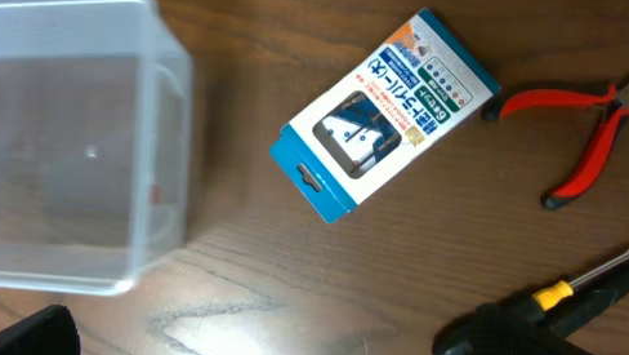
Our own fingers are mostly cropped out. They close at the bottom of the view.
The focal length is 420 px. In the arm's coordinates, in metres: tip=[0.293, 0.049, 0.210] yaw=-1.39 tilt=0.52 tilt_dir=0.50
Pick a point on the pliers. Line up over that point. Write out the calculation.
Pliers: at (623, 98)
Where the gripper would land: (318, 250)
Offset right in the image ~ 0.200 m
Offset up in the image ~ 0.105 m
Image right, in the arm's axes = (cos(yaw), sin(yaw)) = (cos(-1.39), sin(-1.39)) = (0.180, -0.984)
Image up, in the arm's axes = (-sin(yaw), cos(yaw)) = (0.984, 0.180)
Move = offset right * image right + offset up * image up = 0.200 * (0.180, -0.984) + 0.105 * (0.984, 0.180) = (0.139, -0.178) m
Goal = tip + move = (0.293, 0.049) + (0.139, -0.178) = (0.432, -0.129) m
Distance to move = sqrt(0.139**2 + (-0.178)**2) = 0.226 m
Already lined up (within 0.02 m)? 0.226 >= 0.02, so no
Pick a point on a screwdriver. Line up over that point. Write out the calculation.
Screwdriver: at (451, 347)
Where the gripper would land: (318, 250)
Offset right in the image ~ 0.092 m
Offset up in the image ~ -0.064 m
Image right, in the arm's axes = (cos(yaw), sin(yaw)) = (cos(-1.39), sin(-1.39)) = (0.180, -0.984)
Image up, in the arm's axes = (-sin(yaw), cos(yaw)) = (0.984, 0.180)
Move = offset right * image right + offset up * image up = 0.092 * (0.180, -0.984) + (-0.064) * (0.984, 0.180) = (-0.046, -0.102) m
Goal = tip + move = (0.293, 0.049) + (-0.046, -0.102) = (0.247, -0.053) m
Distance to move = sqrt((-0.046)**2 + (-0.102)**2) = 0.112 m
Already lined up (within 0.02 m)? 0.112 >= 0.02, so no
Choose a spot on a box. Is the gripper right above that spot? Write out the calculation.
Box: at (419, 85)
Where the gripper would land: (318, 250)
Offset right in the image ~ 0.070 m
Offset up in the image ~ 0.114 m
Image right, in the arm's axes = (cos(yaw), sin(yaw)) = (cos(-1.39), sin(-1.39)) = (0.180, -0.984)
Image up, in the arm's axes = (-sin(yaw), cos(yaw)) = (0.984, 0.180)
Move = offset right * image right + offset up * image up = 0.070 * (0.180, -0.984) + 0.114 * (0.984, 0.180) = (0.125, -0.048) m
Goal = tip + move = (0.293, 0.049) + (0.125, -0.048) = (0.418, 0.001) m
Distance to move = sqrt(0.125**2 + (-0.048)**2) = 0.134 m
Lined up (within 0.02 m)? 0.134 >= 0.02, so no
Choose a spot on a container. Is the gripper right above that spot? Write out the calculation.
Container: at (25, 78)
Where the gripper would land: (318, 250)
Offset right in the image ~ -0.255 m
Offset up in the image ~ 0.143 m
Image right, in the arm's axes = (cos(yaw), sin(yaw)) = (cos(-1.39), sin(-1.39)) = (0.180, -0.984)
Image up, in the arm's axes = (-sin(yaw), cos(yaw)) = (0.984, 0.180)
Move = offset right * image right + offset up * image up = -0.255 * (0.180, -0.984) + 0.143 * (0.984, 0.180) = (0.095, 0.277) m
Goal = tip + move = (0.293, 0.049) + (0.095, 0.277) = (0.388, 0.326) m
Distance to move = sqrt(0.095**2 + 0.277**2) = 0.293 m
Lined up (within 0.02 m)? 0.293 >= 0.02, so no
